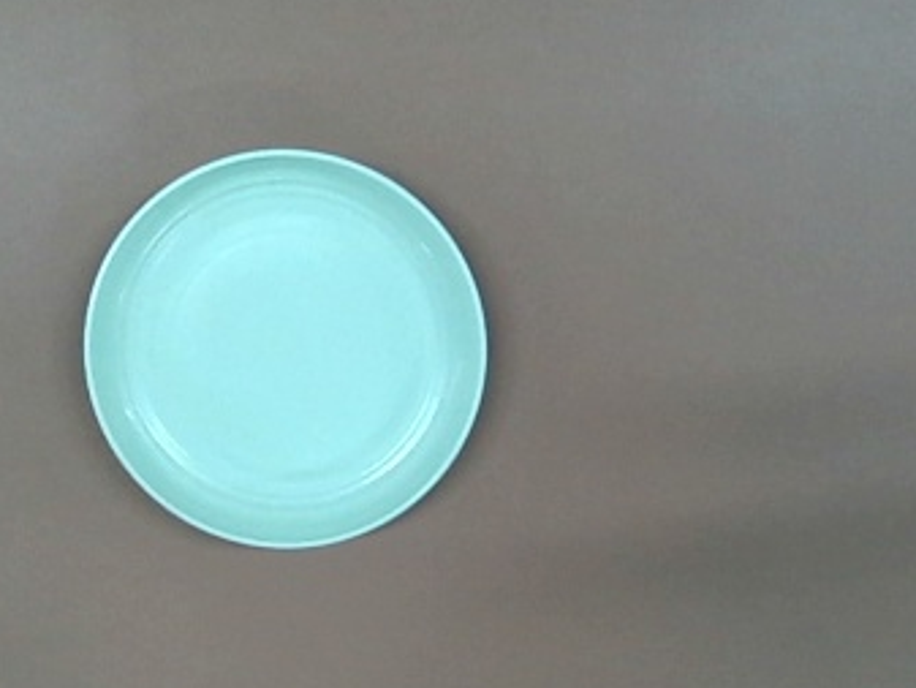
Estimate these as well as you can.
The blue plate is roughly 20 cm across.
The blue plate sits 54 cm from the camera.
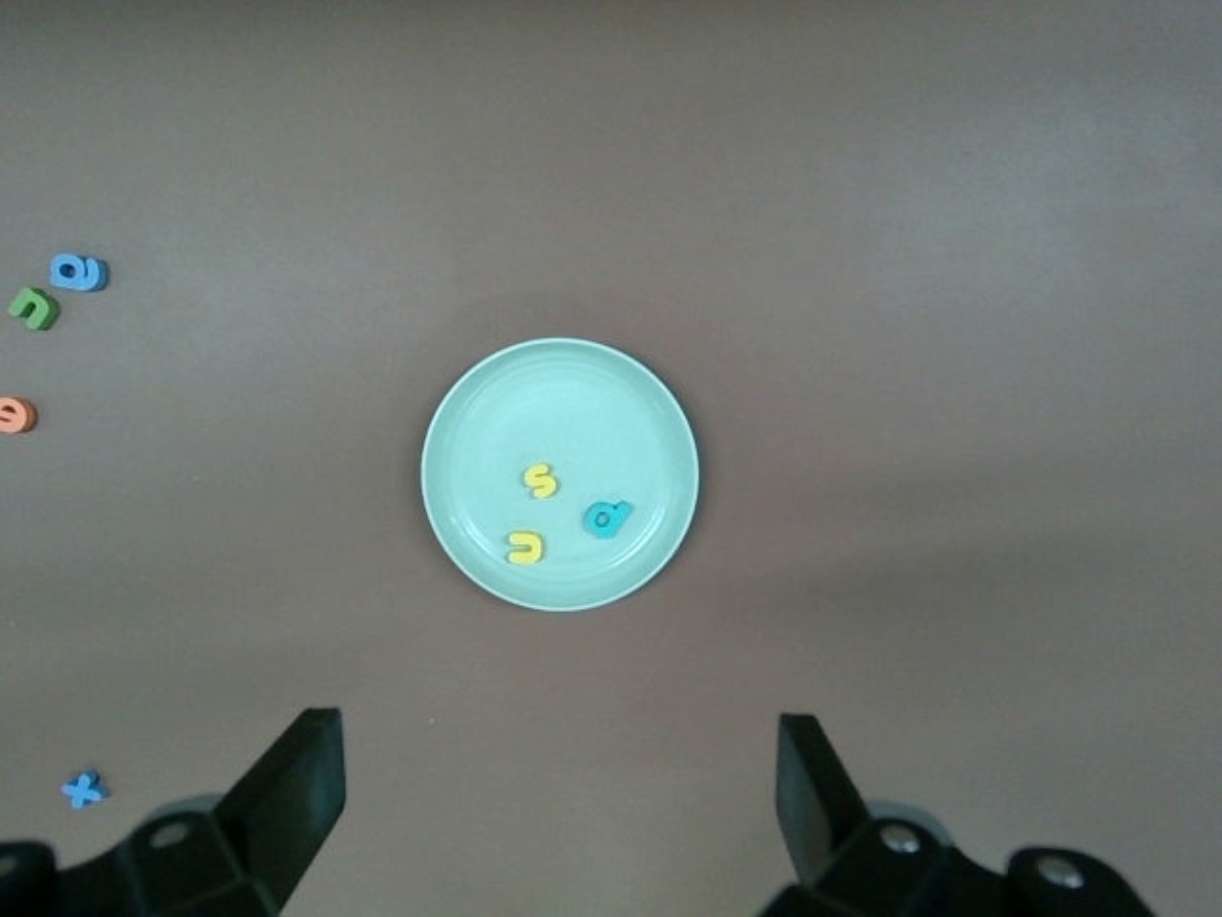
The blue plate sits 55 cm from the camera.
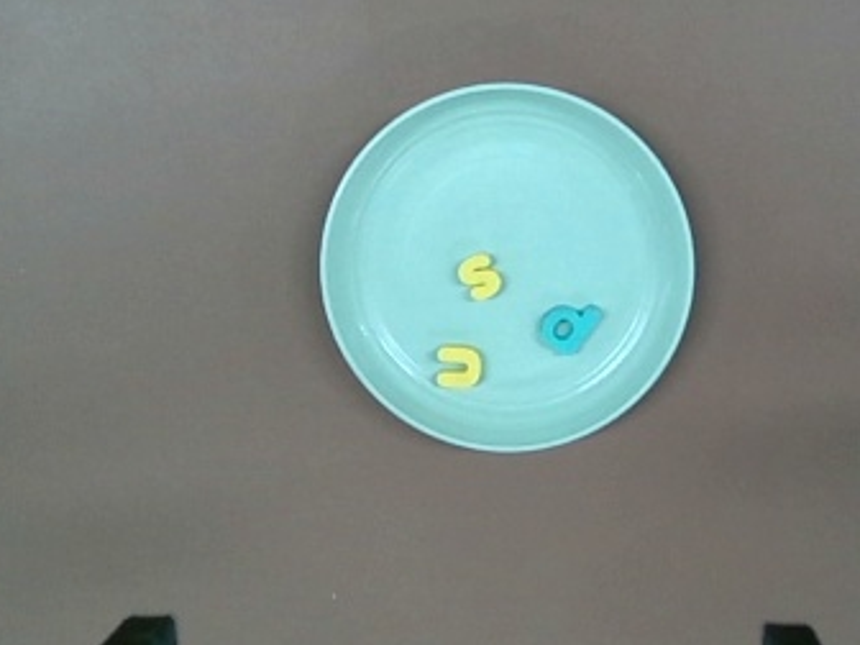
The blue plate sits 54 cm from the camera.
